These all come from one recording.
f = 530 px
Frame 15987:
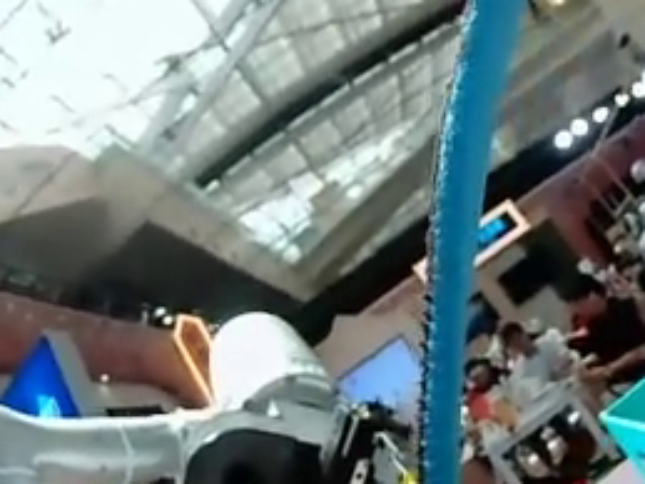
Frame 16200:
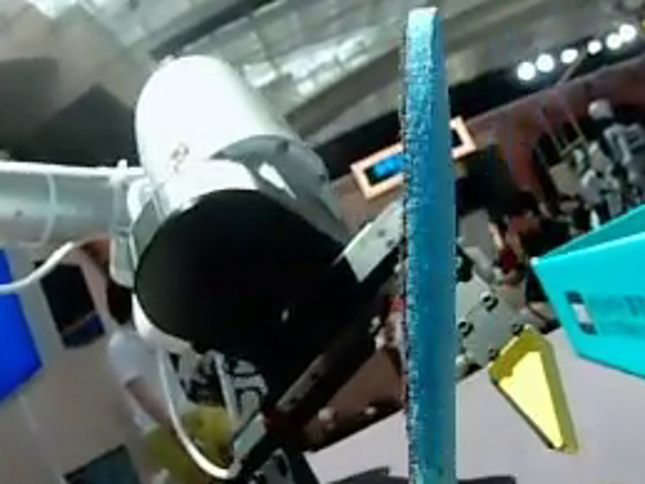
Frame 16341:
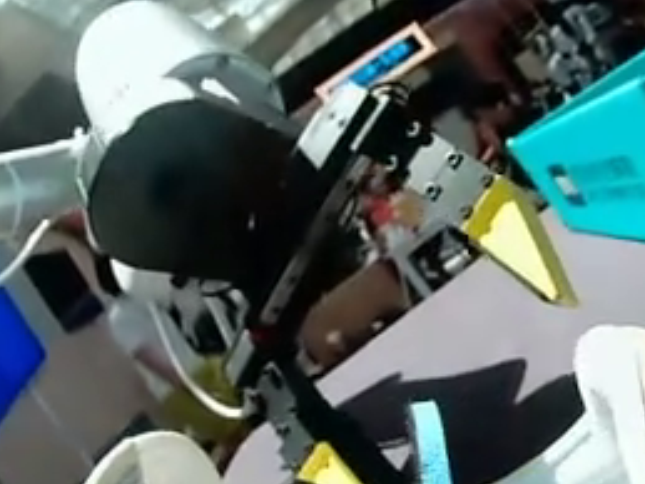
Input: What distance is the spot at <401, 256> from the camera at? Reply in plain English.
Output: The depth of the spot at <401, 256> is 2.58 meters.
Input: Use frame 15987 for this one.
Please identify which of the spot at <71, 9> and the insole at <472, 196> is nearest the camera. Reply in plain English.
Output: When the spot at <71, 9> and the insole at <472, 196> are compared by distance to the camera, the closer is the insole at <472, 196>.
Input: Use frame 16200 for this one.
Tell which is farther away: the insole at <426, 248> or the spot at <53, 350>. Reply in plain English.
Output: Looking at the insole at <426, 248> and the spot at <53, 350>, the one further back is the spot at <53, 350>.
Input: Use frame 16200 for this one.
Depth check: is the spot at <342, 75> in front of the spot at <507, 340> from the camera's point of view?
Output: No.
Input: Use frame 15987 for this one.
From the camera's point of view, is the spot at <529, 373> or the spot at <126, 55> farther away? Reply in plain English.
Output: As for the spot at <126, 55> and the spot at <529, 373>, the farther away is the spot at <126, 55>.
